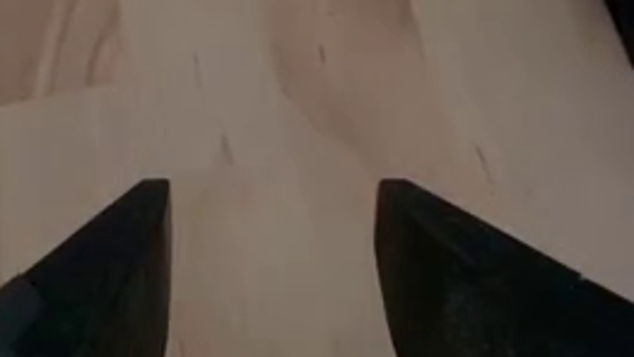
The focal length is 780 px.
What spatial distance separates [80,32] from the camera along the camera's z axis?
253 millimetres

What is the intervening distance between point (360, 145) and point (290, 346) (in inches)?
2.47

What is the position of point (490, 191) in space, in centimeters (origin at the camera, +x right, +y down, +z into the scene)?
(5.0, 0.3, 24.0)

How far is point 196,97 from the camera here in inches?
9.74

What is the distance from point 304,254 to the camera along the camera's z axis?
234 mm

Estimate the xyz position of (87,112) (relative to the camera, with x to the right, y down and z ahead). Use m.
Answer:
(-0.074, -0.021, 0.245)

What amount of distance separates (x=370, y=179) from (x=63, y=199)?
0.309 feet

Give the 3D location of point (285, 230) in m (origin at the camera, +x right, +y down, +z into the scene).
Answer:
(-0.010, 0.015, 0.236)

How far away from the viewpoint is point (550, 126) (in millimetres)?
245

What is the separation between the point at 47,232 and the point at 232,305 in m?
0.061

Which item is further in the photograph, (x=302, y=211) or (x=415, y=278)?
(x=302, y=211)

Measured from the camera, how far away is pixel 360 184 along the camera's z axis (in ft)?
0.788

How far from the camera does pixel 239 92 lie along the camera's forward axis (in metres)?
0.248

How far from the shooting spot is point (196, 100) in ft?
0.811

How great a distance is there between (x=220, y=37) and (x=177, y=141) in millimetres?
38

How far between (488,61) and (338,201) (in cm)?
6.6

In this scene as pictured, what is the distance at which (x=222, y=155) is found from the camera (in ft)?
0.794

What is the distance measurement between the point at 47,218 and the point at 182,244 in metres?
0.043

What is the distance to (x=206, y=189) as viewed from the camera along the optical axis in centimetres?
23.9
